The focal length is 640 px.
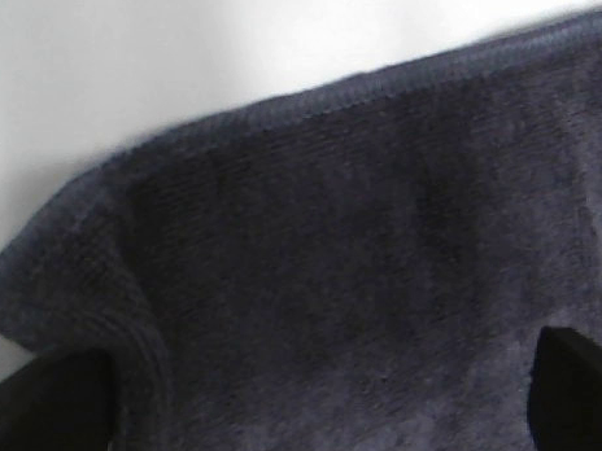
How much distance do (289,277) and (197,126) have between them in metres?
0.037

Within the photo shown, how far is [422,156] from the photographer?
14.0 cm

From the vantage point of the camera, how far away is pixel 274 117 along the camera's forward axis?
12.8cm

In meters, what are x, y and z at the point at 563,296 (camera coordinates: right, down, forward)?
(0.066, 0.018, 0.161)

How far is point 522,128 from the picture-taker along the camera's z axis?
14.8cm

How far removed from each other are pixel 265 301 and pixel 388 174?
0.038 metres

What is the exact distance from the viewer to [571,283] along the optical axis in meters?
0.161

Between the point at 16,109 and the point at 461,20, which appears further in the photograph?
the point at 461,20

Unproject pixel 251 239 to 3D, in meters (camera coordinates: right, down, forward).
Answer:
(-0.010, 0.003, 0.130)

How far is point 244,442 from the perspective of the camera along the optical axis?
0.452 feet

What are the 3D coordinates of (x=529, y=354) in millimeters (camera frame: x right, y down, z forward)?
(57, 32, 161)

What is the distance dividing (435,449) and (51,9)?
0.126 m

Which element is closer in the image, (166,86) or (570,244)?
(166,86)

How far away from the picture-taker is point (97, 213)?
119 millimetres

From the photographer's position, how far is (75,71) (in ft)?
0.381

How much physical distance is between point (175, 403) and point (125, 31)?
73 mm

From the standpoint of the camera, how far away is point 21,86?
4.48 inches

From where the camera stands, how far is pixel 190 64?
0.122 metres

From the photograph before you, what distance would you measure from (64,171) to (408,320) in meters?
0.080

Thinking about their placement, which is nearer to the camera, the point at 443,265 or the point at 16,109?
the point at 16,109
